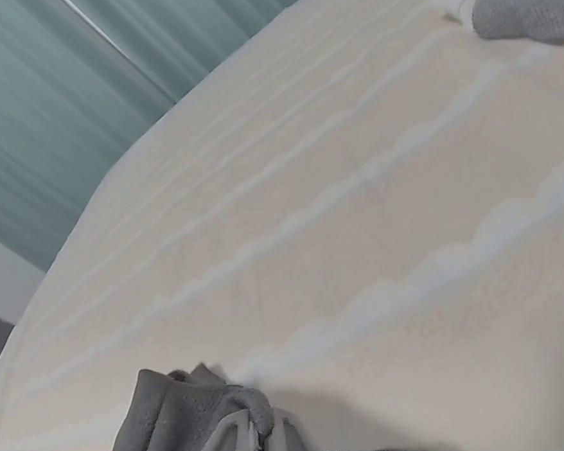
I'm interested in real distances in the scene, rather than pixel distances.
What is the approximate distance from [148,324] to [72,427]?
0.344ft

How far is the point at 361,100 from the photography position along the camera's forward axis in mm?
223

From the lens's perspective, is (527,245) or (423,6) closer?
(527,245)

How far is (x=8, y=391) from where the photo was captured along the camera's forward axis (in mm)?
362

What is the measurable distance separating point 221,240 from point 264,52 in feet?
1.688

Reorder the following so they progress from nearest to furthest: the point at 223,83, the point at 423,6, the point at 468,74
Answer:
the point at 468,74 < the point at 423,6 < the point at 223,83

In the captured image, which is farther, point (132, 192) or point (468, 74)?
point (132, 192)

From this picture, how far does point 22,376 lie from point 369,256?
0.498 metres

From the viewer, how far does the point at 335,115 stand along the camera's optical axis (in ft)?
0.773

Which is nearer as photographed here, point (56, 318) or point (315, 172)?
point (315, 172)

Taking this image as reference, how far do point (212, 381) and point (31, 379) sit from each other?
1.155ft

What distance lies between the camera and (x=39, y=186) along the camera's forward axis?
1.583m

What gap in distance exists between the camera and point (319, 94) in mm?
279

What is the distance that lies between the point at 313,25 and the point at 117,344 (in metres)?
0.519

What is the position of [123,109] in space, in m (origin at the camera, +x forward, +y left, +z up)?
(1.366, 0.706, 0.532)

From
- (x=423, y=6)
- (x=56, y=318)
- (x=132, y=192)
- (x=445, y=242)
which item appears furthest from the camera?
(x=132, y=192)

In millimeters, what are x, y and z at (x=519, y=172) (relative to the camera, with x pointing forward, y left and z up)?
(113, -91, 21)

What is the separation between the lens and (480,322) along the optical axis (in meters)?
0.092

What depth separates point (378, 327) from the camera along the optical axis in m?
0.113

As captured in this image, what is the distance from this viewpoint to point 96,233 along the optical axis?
0.558 metres

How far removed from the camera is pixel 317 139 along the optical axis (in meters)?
0.229

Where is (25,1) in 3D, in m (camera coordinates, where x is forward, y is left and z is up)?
(0.995, 1.040, 0.958)
